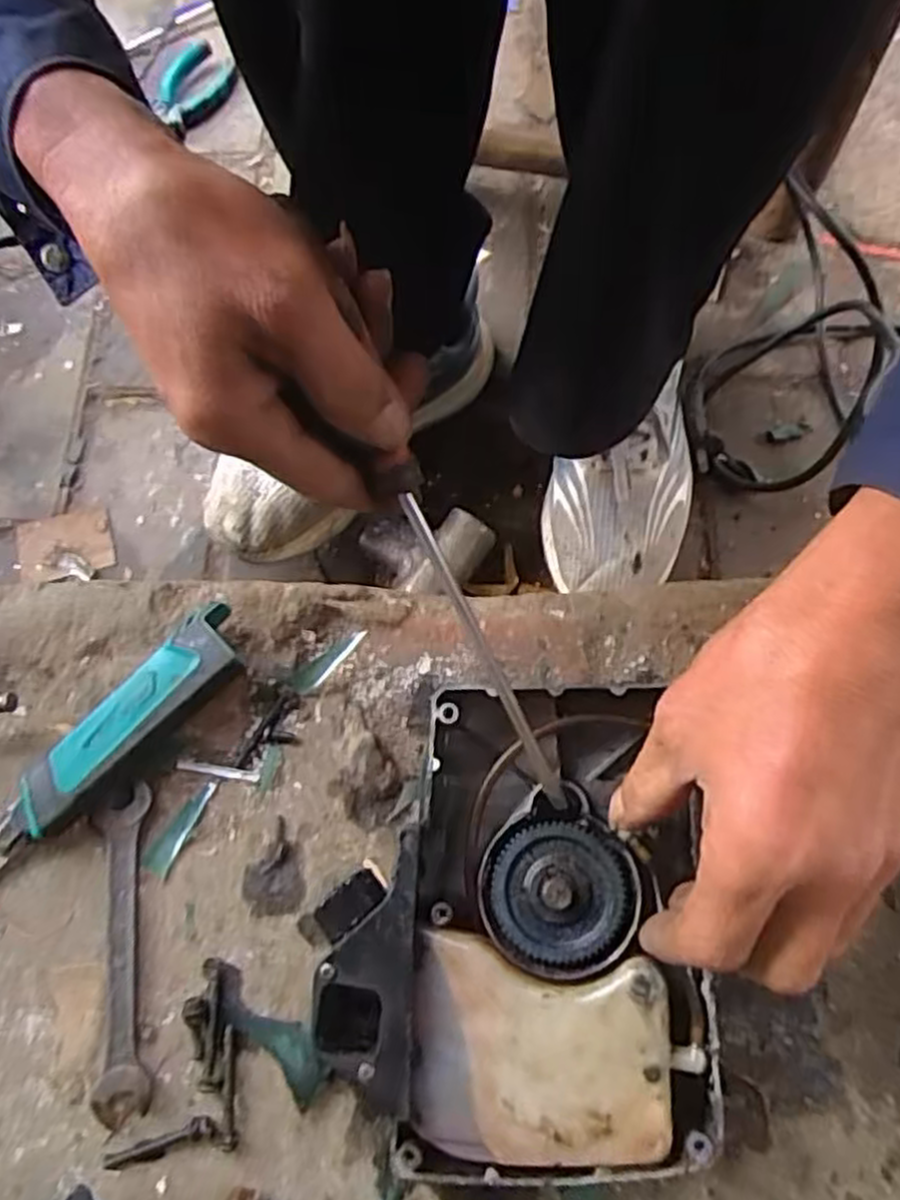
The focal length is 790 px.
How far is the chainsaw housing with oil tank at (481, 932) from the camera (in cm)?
33.8
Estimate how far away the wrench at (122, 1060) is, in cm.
36.1
